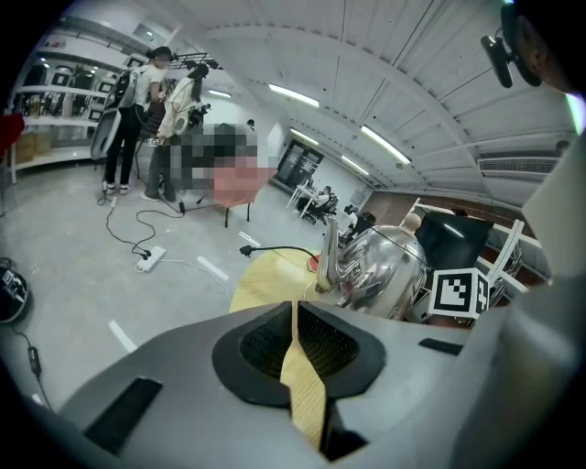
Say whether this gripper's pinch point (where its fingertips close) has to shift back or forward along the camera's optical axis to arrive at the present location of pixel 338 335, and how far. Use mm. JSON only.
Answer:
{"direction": "back", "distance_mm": 44}

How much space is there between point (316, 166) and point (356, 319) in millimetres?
5558

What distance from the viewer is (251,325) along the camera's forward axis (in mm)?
70

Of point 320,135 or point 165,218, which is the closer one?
point 165,218

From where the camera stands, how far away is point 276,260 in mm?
340

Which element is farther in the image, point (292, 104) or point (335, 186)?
point (335, 186)

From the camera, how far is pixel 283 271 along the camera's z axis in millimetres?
317

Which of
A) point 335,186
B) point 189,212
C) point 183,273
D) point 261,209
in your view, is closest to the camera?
point 183,273

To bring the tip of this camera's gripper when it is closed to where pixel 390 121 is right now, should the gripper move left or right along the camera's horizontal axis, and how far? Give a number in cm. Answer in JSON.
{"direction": "right", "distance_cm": 185.9}

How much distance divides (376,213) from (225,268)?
17.482 feet

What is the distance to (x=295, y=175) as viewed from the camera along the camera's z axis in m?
5.033

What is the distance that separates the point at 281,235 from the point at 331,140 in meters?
4.460

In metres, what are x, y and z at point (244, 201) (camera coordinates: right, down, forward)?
(-0.625, -0.402, 1.654)

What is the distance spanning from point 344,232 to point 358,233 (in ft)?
1.639

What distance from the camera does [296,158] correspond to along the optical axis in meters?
4.914

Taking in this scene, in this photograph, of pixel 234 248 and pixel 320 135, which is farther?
pixel 320 135

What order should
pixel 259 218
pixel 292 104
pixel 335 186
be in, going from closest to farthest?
1. pixel 259 218
2. pixel 292 104
3. pixel 335 186

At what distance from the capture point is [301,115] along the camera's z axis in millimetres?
3785

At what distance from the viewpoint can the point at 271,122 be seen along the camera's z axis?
3.966 metres

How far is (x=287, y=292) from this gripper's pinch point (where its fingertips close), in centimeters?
17.1

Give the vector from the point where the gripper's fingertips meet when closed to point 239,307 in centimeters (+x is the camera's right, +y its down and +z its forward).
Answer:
(-9.1, 5.9, 7.8)

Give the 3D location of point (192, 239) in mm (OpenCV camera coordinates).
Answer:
(-956, 61, 1138)

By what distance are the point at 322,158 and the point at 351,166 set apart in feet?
3.661

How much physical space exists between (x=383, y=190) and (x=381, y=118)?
3560 mm

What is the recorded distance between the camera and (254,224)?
6.813 feet

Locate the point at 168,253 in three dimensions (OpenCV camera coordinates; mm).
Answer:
(-987, 160, 868)

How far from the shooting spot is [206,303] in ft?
2.527
